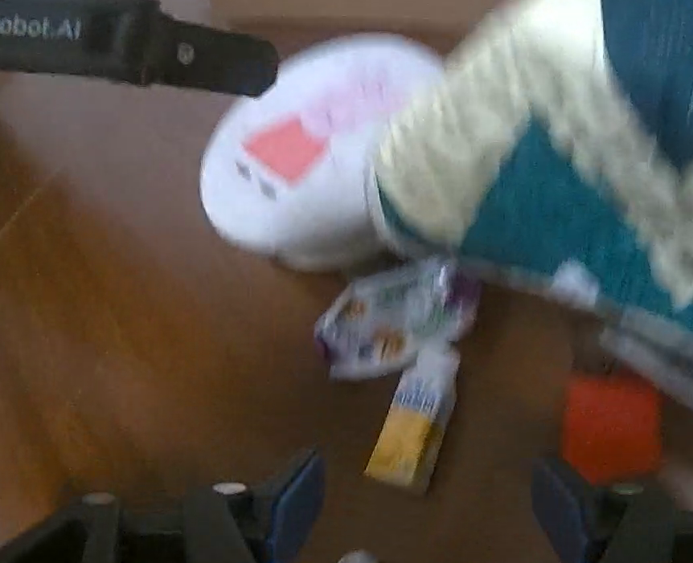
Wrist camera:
Camera distance of the surface at <679, 50>?
Around 0.181 m.
Tell which is farther away: the orange ribbed block seen at <612, 428> or the surface at <348, 140>.
The surface at <348, 140> is further away.
Is the small yellow carton seen at <413, 428> out past 0.2 m from the camera?
Yes
Depth of the pig cartoon seen at <305, 153> from the viewer?
The pig cartoon seen at <305, 153> sits about 0.561 m away.
Estimate the distance that separates the orange ribbed block seen at <612, 428> and the small yellow carton seen at <413, 428>.
Close to 0.173 m.
Need depth of the surface at <358, 532> from the camera.
I'd estimate 0.525 m.
how much behind the surface at <608, 301> is the white snack wrapper seen at <398, 324>
Around 0.281 m deeper.
I need to know which of the surface at <498, 55> and the surface at <301, 434> is farther from the camera.
I'd go with the surface at <301, 434>.
